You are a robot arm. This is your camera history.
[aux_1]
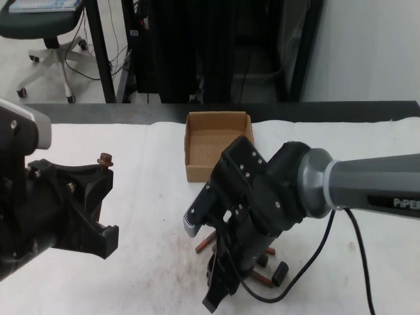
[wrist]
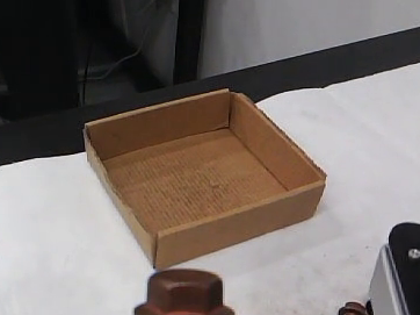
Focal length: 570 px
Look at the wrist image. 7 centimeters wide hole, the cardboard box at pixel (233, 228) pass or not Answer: No
